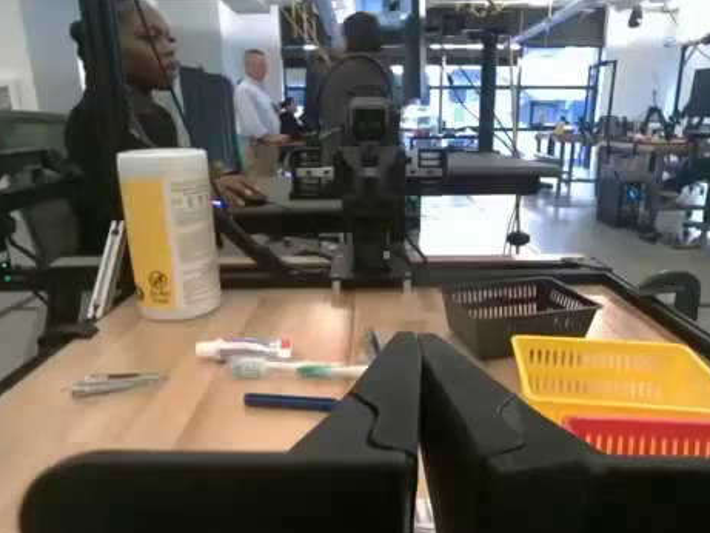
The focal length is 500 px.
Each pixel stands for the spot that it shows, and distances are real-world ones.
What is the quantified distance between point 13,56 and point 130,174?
4.816 meters

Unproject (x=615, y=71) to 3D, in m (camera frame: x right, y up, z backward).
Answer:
(2.439, 1.823, -4.546)

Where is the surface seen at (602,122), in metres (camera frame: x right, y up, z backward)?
(2.344, 1.359, -4.599)

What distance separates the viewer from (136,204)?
60.9 cm

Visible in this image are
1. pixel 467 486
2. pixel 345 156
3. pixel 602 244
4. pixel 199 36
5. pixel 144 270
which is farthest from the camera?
pixel 199 36

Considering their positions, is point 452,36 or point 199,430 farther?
point 452,36

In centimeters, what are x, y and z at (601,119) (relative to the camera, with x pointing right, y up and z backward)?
(234.0, 139.4, -461.9)

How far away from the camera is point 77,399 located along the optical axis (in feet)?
1.560

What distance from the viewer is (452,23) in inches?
51.75

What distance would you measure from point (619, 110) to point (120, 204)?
505.6cm

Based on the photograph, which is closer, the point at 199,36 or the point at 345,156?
the point at 345,156

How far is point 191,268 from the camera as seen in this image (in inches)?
25.20

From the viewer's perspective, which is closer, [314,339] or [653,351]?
[653,351]

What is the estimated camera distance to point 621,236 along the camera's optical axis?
13.891 feet

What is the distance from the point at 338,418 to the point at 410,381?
0.017 metres

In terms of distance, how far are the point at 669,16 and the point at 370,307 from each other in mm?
5253

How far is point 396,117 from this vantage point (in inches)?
23.96

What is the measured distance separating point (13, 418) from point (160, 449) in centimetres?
15.4

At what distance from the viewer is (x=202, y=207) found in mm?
639

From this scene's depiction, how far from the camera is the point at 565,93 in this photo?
183.06 inches

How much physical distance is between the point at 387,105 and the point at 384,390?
0.554 metres

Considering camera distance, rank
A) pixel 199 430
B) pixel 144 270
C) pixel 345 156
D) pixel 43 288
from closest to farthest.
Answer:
pixel 199 430
pixel 345 156
pixel 144 270
pixel 43 288

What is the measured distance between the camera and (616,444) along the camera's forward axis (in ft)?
1.060
